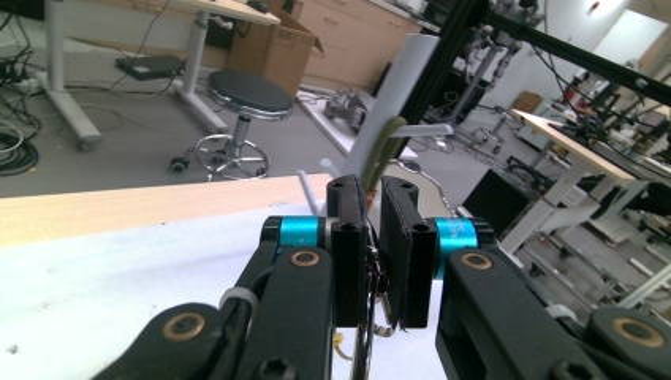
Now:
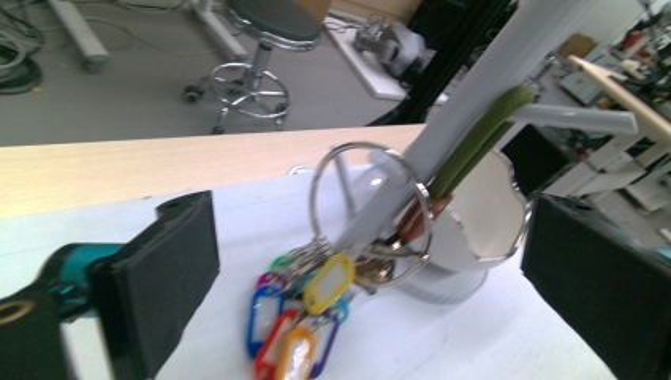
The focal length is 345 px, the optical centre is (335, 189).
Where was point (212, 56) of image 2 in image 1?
[196, 130]
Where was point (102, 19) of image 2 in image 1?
[94, 105]
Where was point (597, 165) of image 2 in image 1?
[553, 201]
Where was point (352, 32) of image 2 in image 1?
[322, 102]
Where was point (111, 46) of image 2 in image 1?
[103, 127]
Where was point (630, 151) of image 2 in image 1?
[582, 186]
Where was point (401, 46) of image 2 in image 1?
[367, 111]
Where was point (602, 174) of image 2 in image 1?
[560, 209]
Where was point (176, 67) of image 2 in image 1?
[163, 142]
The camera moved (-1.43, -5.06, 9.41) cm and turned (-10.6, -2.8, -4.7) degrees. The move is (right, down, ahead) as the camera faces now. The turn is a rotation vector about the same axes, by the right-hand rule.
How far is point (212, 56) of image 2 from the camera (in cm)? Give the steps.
Same point in image 1: (196, 130)
Lens distortion: small
With the camera's turn undone = (196, 130) rotated by (10.6, 2.8, 4.7) degrees = (217, 52)
Shift in x = 217 - 212 = 5 px, too small to triangulate
Estimated depth ≈ 156.9 cm
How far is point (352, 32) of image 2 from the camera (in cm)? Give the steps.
Same point in image 1: (322, 102)
Lens distortion: small
With the camera's turn undone = (322, 102) rotated by (10.6, 2.8, 4.7) degrees = (349, 30)
Shift in x = 349 - 352 = -3 px, too small to triangulate
Estimated depth ≈ 238.4 cm
